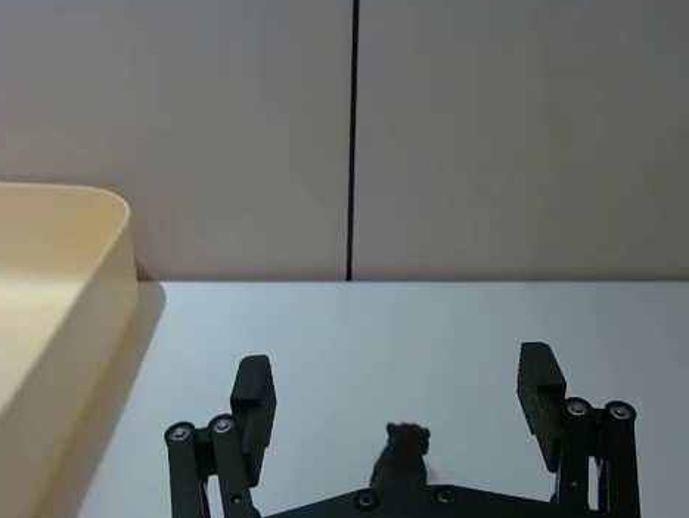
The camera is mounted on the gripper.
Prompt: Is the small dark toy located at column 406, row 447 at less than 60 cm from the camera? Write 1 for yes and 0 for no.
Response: 1

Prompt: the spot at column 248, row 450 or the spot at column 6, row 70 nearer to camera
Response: The spot at column 248, row 450

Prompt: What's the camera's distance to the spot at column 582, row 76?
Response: About 37.5 cm

